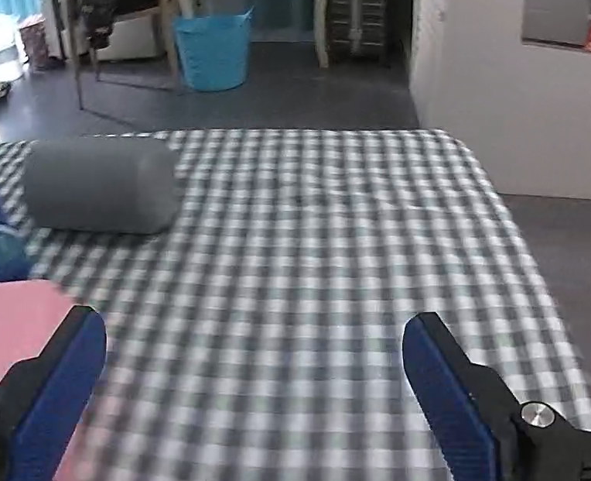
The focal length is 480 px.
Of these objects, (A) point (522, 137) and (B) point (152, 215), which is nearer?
(B) point (152, 215)

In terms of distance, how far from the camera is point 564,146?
46.14 inches

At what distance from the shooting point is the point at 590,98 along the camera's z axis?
1.071m

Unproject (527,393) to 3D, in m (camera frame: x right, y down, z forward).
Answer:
(0.123, 0.082, 0.222)

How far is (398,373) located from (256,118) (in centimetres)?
164.7

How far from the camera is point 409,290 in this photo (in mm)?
288

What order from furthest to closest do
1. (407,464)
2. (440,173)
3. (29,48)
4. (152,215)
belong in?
(29,48) → (440,173) → (152,215) → (407,464)

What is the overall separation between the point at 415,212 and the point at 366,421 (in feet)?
0.593

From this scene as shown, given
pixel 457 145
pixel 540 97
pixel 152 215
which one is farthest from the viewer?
pixel 540 97

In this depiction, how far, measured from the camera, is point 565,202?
1258 mm

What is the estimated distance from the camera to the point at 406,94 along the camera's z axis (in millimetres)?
1964

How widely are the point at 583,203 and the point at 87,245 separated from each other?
138.9 cm

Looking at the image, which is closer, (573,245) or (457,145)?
(457,145)

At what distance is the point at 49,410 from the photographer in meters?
0.078

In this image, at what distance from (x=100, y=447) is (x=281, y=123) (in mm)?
1626

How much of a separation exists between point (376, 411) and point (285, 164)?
243mm

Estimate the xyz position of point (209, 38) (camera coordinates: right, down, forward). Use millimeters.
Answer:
(-355, -842, 1850)

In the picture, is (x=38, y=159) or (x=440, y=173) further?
(x=440, y=173)

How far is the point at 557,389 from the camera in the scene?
0.221 metres

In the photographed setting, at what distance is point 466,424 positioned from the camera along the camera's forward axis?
80 millimetres

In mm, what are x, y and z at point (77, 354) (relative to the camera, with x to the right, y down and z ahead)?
(-46, 26, 94)

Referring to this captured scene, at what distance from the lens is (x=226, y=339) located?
0.260m

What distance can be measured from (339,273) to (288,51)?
239.5 cm
